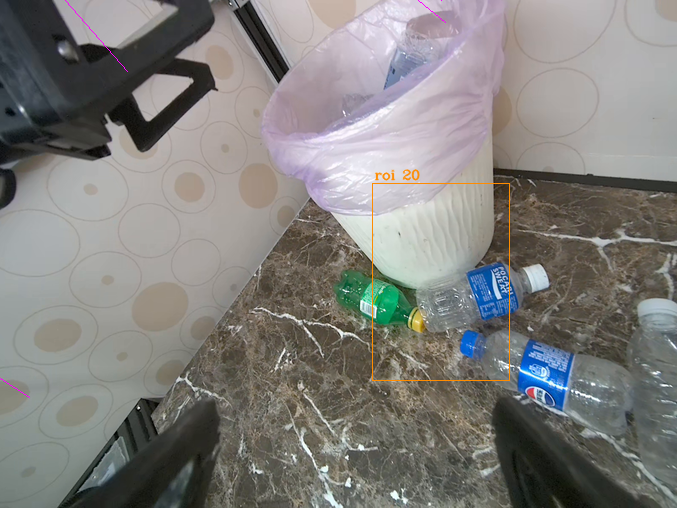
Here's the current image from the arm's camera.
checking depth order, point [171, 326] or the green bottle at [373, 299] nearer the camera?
The green bottle at [373, 299]
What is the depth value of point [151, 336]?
Approximately 0.64 m
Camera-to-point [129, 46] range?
Approximately 0.13 m
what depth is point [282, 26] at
Approximately 0.60 m
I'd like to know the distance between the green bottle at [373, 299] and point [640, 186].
Approximately 0.42 m
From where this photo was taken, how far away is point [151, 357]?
Approximately 0.66 m
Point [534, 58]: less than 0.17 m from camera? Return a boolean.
False
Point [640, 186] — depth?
Approximately 0.38 m
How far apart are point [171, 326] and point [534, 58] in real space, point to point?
Approximately 0.82 m
